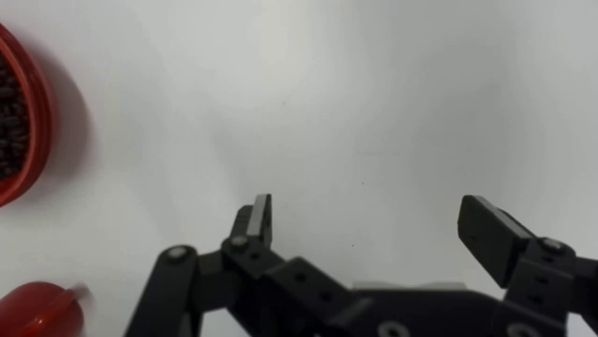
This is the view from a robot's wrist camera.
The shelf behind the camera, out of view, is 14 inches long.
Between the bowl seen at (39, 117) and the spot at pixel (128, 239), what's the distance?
Roughly 14.7cm
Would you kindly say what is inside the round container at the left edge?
Small, dark, bean-like pieces
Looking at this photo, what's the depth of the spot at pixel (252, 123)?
Roughly 31.0cm
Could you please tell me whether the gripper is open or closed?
The gripper is open.
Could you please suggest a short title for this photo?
Robot gripper over a white surface
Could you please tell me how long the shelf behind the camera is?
The shelf is 14 inches long.
